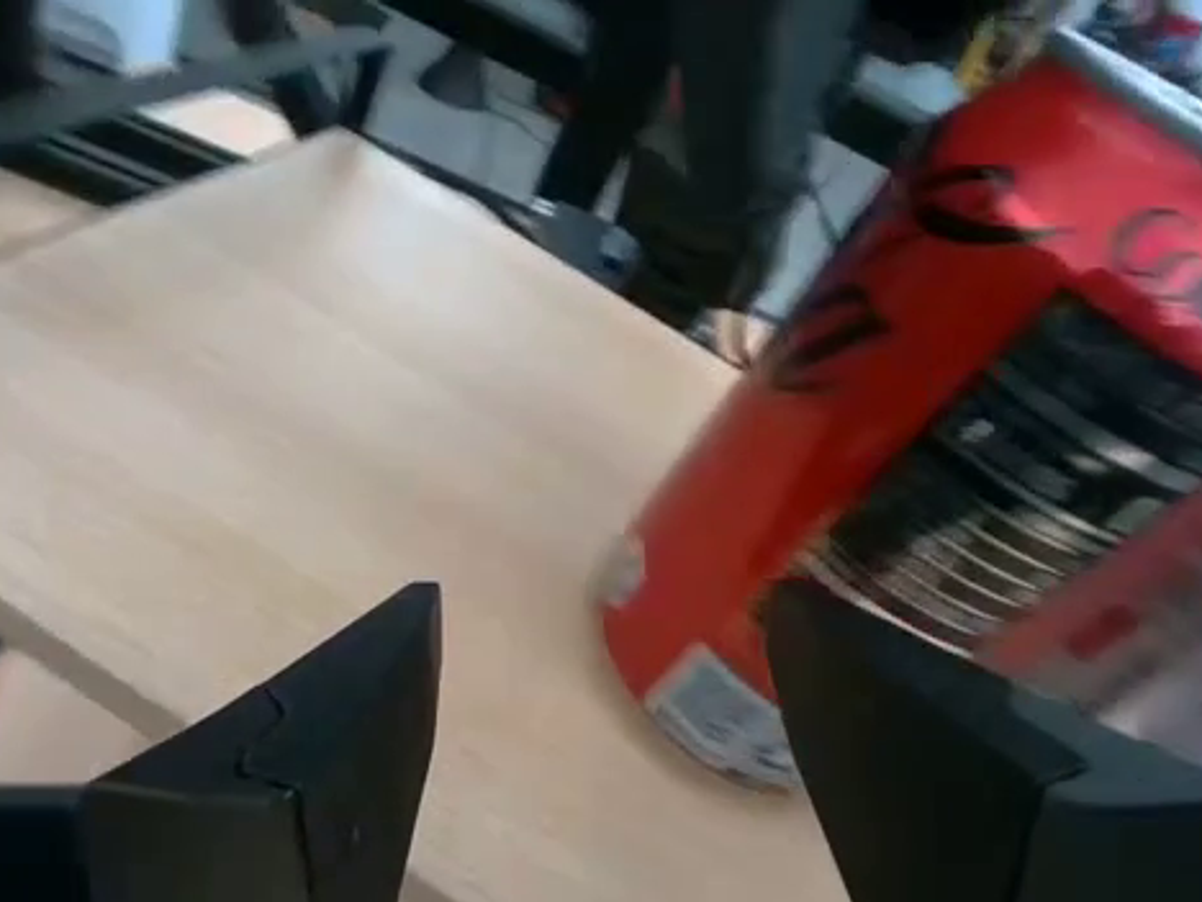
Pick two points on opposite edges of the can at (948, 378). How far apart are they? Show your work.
True size ≈ 5.3 cm
Edges: (848, 237), (1083, 568)
Apparent size = √((1083 − 848)² + (568 − 237)²) = 406 px
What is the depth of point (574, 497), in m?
0.202
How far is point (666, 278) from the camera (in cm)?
46.0
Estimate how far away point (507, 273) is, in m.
0.260
